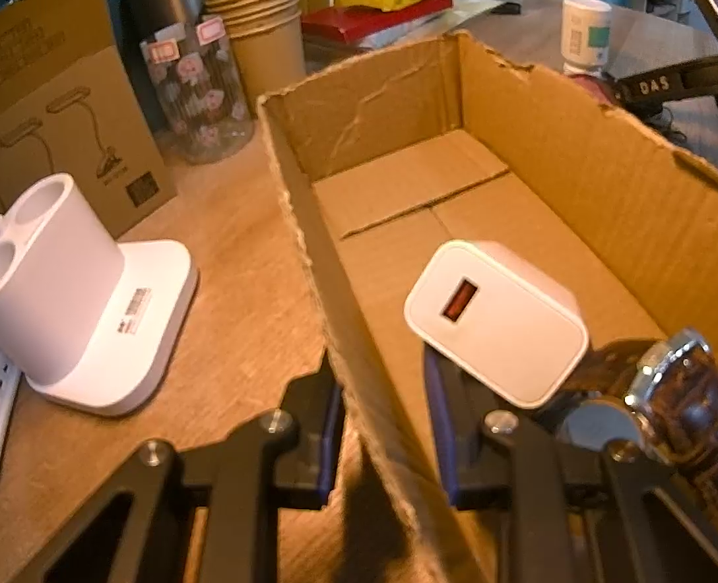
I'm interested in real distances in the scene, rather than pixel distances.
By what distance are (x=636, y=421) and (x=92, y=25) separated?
0.934 feet

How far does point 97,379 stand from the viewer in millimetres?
156

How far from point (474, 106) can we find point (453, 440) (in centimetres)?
20.0

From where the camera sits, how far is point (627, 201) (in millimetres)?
133

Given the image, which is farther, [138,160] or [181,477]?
[138,160]

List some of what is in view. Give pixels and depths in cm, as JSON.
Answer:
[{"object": "white USB charger", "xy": [495, 320], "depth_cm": 9.7}, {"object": "cardboard box", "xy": [617, 187], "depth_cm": 13.6}, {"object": "wristwatch", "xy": [696, 413], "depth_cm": 5.7}]

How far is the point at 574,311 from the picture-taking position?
0.090 meters

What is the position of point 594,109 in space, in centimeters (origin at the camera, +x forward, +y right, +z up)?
(13.0, 9.5, 7.1)

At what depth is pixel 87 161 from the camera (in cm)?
20.2

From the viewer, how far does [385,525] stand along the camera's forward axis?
0.120 meters

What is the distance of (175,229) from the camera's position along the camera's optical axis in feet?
0.781

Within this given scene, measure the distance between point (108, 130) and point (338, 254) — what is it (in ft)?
0.551

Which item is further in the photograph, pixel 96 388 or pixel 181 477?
pixel 96 388

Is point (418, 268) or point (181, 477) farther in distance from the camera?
point (418, 268)

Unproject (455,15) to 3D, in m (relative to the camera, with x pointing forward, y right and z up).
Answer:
(0.401, 0.115, 0.336)

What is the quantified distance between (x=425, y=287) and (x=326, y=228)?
0.107 m

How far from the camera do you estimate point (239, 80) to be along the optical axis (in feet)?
0.934

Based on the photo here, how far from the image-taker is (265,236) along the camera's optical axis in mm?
219
